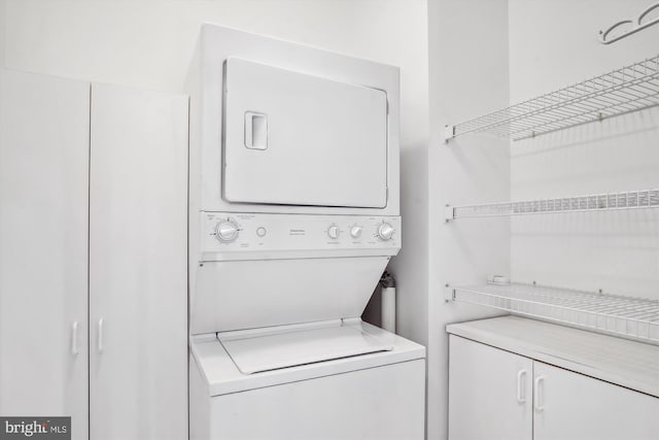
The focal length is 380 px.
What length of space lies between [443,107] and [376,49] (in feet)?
2.30

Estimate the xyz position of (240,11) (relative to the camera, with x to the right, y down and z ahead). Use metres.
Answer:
(-0.54, -1.27, 2.34)

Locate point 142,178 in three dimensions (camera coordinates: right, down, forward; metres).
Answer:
(-0.82, -0.18, 1.68)

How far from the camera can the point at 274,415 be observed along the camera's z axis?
1376 mm

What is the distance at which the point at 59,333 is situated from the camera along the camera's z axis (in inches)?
60.4

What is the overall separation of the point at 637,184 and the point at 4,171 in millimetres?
2577

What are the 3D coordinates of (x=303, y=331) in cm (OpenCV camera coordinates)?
(-13, 55, 191)

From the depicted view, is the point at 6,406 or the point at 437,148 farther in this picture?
the point at 437,148

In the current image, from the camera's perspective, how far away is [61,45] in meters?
1.91

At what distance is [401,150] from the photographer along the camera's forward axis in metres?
2.18

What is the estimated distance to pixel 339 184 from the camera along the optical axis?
1668 mm

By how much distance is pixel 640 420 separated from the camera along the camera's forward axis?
123 centimetres

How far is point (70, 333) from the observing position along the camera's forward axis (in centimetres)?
155

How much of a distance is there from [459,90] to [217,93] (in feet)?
4.22

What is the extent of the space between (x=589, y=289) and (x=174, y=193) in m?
2.00

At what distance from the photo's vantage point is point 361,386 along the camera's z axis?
1532 millimetres

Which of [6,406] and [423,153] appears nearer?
[6,406]

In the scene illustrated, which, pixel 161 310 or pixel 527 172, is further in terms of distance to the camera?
pixel 527 172

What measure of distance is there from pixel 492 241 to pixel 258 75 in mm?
1525

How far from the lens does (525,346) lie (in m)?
1.57

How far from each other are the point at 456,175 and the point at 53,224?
73.5 inches
